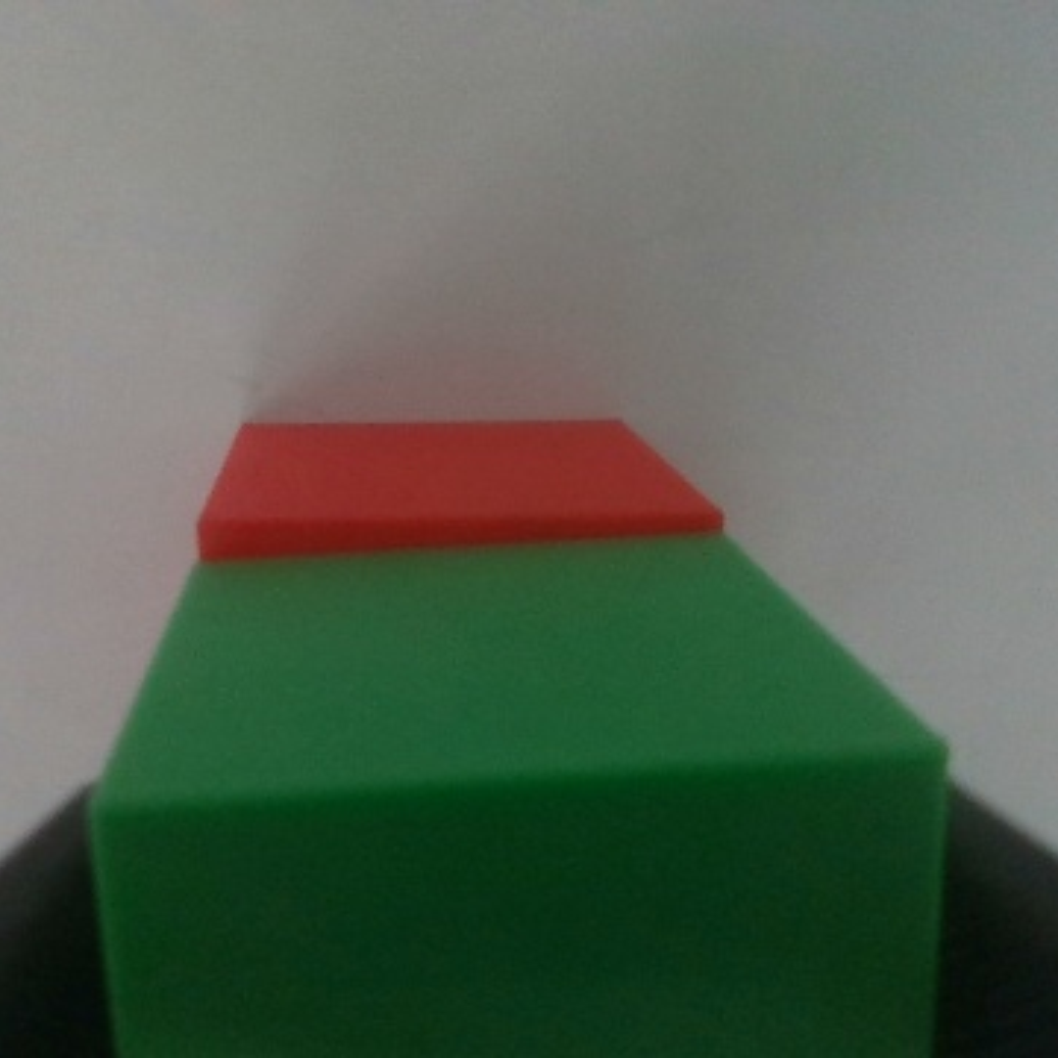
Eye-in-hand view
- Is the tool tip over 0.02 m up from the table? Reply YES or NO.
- YES
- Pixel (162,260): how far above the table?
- 0.00 m
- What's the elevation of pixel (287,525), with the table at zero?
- 0.04 m
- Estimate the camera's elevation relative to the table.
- 0.16 m
